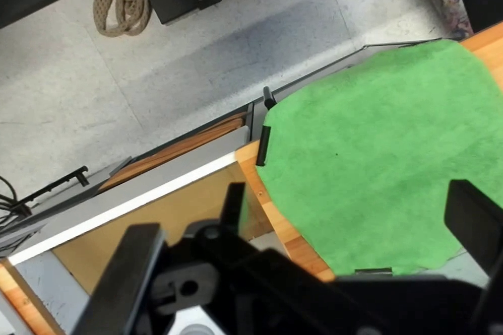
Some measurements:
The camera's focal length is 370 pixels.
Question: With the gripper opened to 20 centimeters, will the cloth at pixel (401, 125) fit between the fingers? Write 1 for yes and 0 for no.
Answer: 0

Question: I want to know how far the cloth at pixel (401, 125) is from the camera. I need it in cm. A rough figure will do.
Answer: 42 centimeters.

